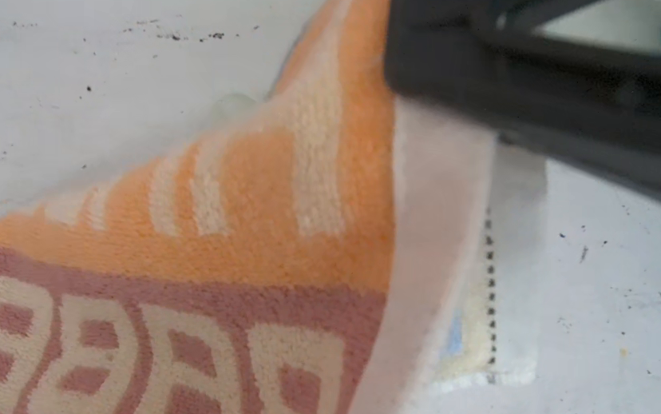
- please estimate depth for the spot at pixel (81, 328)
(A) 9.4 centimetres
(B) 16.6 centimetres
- (B) 16.6 centimetres
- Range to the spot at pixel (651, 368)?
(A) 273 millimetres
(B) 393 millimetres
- (A) 273 millimetres
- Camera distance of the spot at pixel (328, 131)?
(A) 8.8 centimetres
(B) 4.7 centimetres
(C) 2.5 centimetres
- (A) 8.8 centimetres
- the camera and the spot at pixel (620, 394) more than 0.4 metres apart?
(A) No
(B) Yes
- (A) No
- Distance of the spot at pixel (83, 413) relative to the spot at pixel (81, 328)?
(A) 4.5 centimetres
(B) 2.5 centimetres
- (B) 2.5 centimetres
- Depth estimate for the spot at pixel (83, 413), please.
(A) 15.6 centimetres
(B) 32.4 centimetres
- (A) 15.6 centimetres
